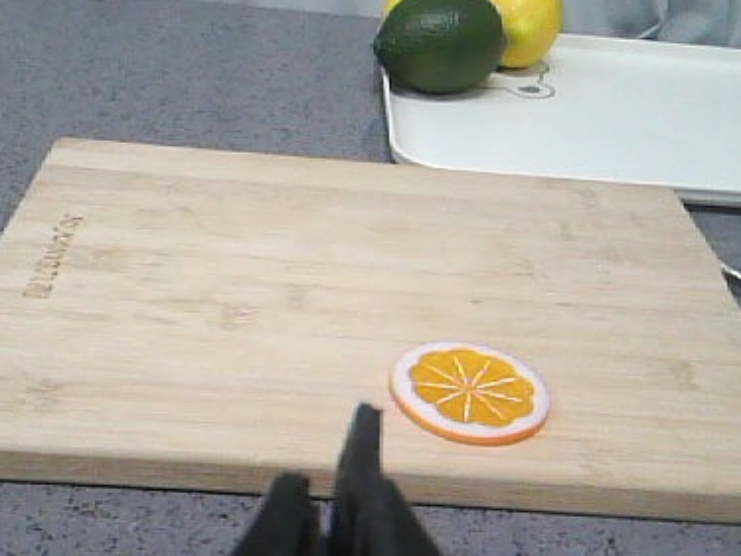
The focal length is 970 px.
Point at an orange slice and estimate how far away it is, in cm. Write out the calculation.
Position in the image: (471, 394)
Edges: (392, 374), (548, 413)
Apparent size = sqrt((548 - 392)**2 + (413 - 374)**2) = 161 px
Physical size ~ 5.7 cm
Depth = focal length * physical size / apparent size = 970 * 5.7 / 161 = 34.3 cm
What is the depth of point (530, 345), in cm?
38.8
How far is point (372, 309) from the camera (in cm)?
39.9
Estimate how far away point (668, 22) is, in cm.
81.3
